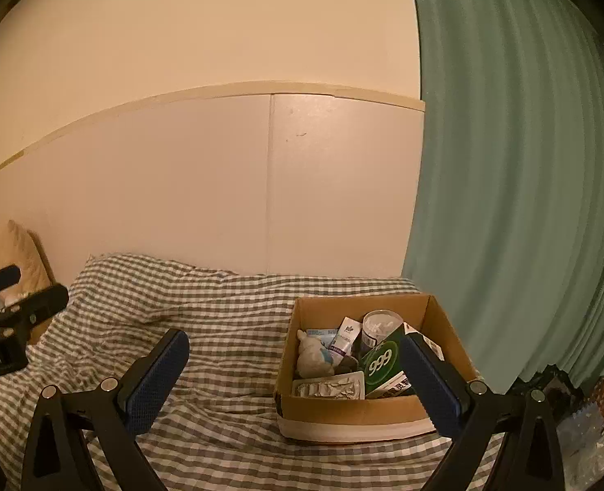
The picture puts the small white toy at (312, 353) at a depth of 12 in.
The picture puts the white tube at (345, 336) at a depth of 14 in.
The picture puts pixel (119, 281) at a depth of 18 in.
The picture puts pixel (252, 345) at a depth of 16 in.
The picture puts the checked bedspread at (222, 324) at a depth of 18 in.
The picture puts the cardboard box at (361, 410) at a depth of 8 in.
Along the depth axis, pixel (224, 105) lies beyond pixel (366, 383) by 8 in.
Relative to the camera, the round tin at (379, 324) sits at a depth of 13 in.
